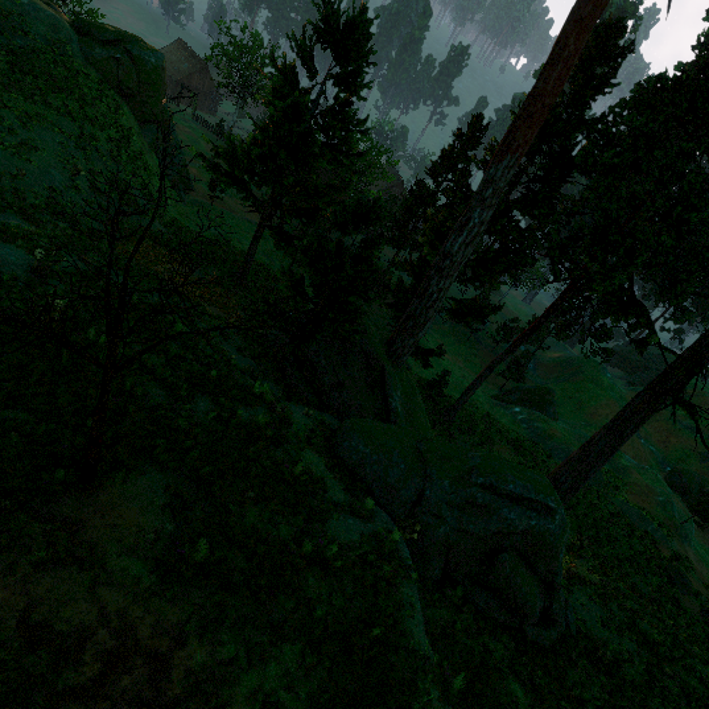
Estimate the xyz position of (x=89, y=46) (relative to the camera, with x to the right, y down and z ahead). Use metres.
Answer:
(-17.56, -20.46, 29.76)

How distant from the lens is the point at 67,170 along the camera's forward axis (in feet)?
78.6

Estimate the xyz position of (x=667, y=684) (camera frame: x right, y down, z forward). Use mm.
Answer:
(11217, 11807, 14195)

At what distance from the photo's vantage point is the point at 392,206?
219 feet

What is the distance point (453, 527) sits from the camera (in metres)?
12.6

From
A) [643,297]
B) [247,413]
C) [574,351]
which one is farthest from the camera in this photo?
[574,351]

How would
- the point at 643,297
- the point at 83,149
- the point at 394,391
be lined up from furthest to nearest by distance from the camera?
the point at 643,297 → the point at 83,149 → the point at 394,391

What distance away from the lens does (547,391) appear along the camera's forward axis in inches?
1648

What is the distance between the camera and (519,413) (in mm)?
39997

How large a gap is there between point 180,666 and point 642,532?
3286 centimetres

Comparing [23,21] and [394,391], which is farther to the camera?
[23,21]

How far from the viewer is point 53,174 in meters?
22.7

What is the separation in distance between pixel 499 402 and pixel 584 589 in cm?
2580

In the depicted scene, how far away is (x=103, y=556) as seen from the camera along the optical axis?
5896mm

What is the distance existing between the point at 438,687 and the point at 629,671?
422 inches

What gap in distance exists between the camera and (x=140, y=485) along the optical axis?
278 inches

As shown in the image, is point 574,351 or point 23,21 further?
point 574,351

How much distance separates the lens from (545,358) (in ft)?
216

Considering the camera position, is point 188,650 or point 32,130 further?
point 32,130

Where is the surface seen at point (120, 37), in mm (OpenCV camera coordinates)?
(-16490, -22505, 31670)

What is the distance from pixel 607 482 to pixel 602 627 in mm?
19460

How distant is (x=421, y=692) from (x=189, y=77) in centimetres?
9715

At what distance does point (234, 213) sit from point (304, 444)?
1715 inches
